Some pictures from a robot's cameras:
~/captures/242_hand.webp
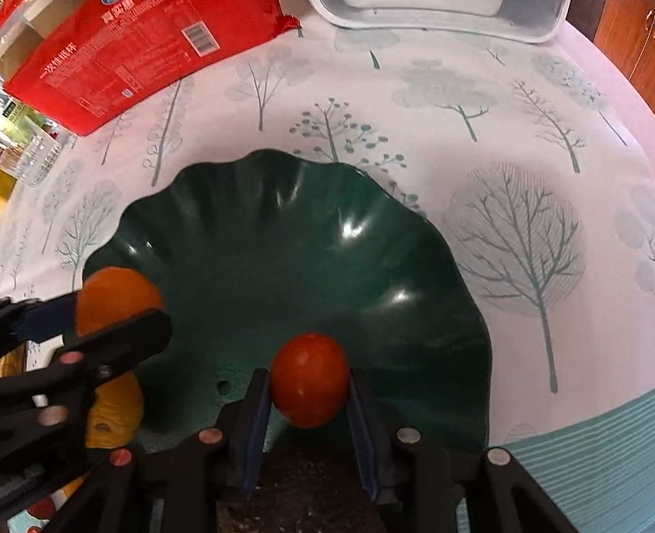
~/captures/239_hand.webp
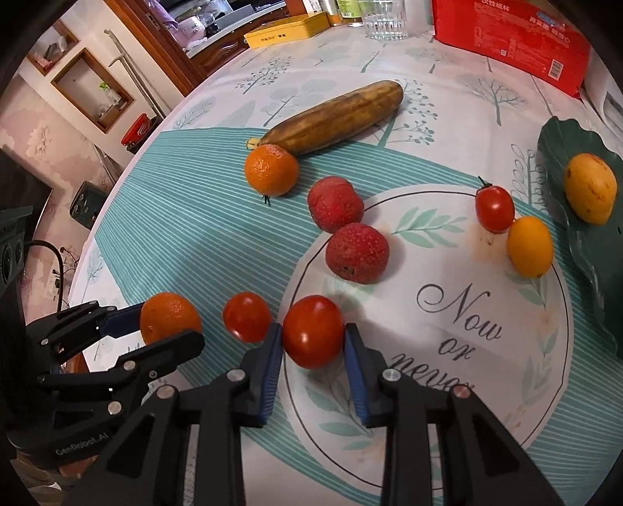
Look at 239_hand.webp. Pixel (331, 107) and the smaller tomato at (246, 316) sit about 16.0 centimetres from each other.
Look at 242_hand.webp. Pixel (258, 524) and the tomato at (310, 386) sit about 5.3 centimetres from each other.
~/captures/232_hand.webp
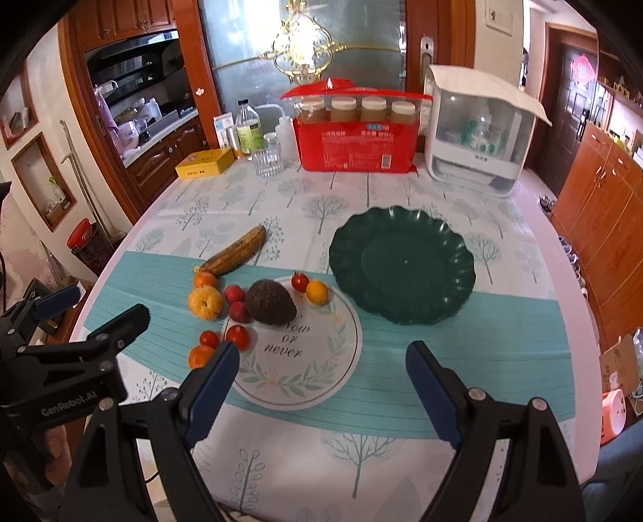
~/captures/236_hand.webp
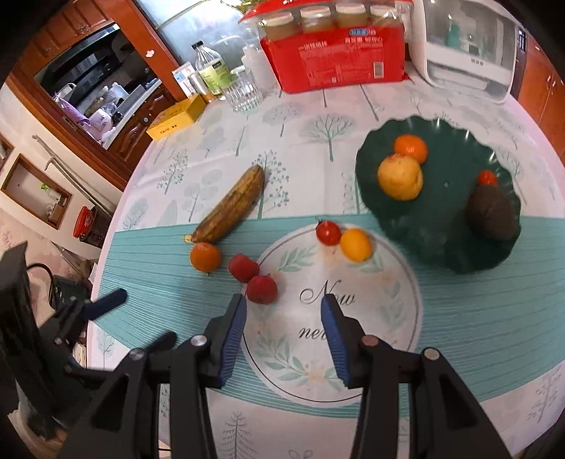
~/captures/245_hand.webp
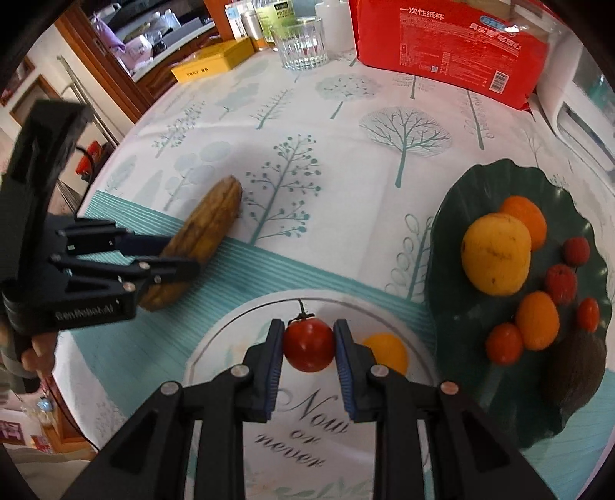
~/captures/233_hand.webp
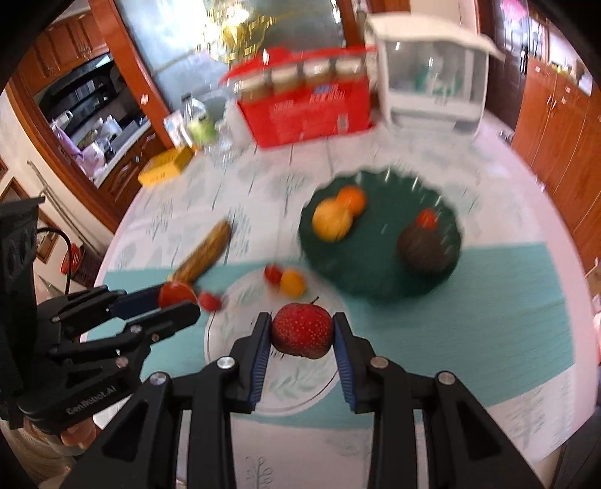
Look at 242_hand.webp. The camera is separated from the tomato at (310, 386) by 10.1 centimetres.
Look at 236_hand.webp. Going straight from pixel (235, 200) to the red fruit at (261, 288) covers 12.3 centimetres.
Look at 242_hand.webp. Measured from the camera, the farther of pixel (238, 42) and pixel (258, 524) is pixel (238, 42).
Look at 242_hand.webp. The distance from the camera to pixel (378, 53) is 20.7 centimetres.
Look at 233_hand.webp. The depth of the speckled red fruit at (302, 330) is 10.5 centimetres.
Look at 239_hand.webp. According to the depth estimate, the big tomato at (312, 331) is 10.6 centimetres from the camera.
